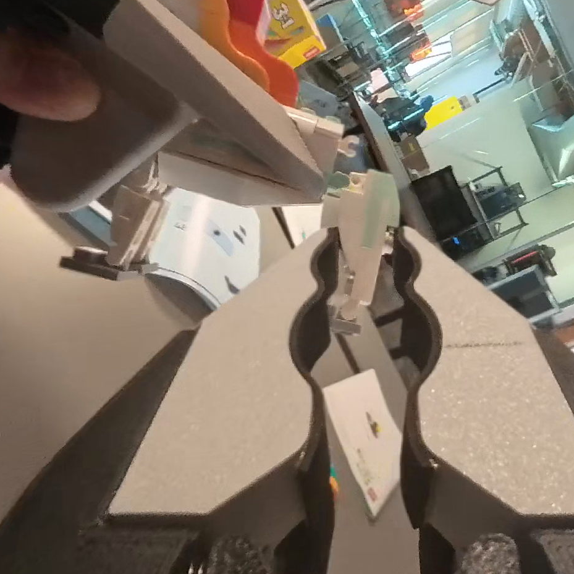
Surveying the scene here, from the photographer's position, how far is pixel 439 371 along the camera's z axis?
0.083 m

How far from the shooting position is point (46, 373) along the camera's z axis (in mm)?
249

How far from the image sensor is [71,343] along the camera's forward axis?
26.8cm

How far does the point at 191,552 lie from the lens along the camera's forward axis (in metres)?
0.065

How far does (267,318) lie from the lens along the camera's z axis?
101 millimetres

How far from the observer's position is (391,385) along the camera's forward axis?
0.683 metres

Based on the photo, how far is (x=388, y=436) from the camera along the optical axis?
0.585m

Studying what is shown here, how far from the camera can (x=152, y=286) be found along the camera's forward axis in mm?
342

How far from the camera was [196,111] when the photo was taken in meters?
0.133
